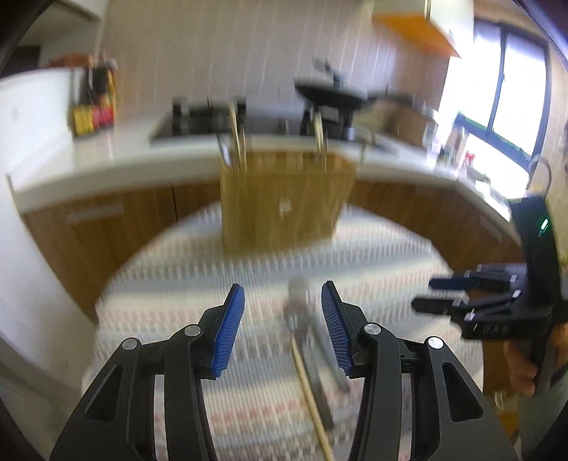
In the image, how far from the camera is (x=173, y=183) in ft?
1.140

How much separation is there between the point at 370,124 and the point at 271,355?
1.305 m

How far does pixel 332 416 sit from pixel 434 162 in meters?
1.048

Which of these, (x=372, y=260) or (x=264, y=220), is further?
(x=372, y=260)

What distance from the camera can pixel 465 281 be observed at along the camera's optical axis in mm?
175

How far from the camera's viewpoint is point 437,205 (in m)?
0.800

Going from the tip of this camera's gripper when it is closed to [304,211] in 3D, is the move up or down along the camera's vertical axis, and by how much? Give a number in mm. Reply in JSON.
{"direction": "up", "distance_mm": 68}

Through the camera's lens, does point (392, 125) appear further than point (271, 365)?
Yes

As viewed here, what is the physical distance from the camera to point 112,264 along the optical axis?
399mm

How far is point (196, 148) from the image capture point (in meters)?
0.349

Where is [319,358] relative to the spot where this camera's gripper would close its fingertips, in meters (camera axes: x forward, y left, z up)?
(0.092, -0.041, -0.108)

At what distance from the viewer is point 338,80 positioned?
624 mm

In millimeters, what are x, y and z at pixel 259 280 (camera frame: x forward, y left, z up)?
(298, 34, -63)

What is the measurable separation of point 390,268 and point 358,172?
260 millimetres

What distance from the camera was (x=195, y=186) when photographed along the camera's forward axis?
1.215 ft

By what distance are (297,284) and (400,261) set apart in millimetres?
214

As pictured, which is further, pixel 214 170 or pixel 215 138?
pixel 215 138

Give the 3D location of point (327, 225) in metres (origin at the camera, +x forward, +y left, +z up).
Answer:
(0.346, -0.069, 0.016)

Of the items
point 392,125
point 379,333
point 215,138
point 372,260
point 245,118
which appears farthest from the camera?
point 392,125

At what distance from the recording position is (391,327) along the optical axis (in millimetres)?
262

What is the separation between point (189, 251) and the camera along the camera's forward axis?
0.315 m

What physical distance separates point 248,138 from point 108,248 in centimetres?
39.8

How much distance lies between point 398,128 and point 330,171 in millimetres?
1058

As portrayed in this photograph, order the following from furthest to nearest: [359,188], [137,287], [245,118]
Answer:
[245,118]
[359,188]
[137,287]

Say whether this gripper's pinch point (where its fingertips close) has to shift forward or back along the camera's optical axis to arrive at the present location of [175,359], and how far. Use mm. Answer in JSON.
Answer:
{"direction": "back", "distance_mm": 72}

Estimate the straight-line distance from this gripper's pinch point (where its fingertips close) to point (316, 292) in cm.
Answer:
17.7

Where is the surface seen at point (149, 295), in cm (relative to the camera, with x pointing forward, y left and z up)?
(24.4, 18.0, -8.1)
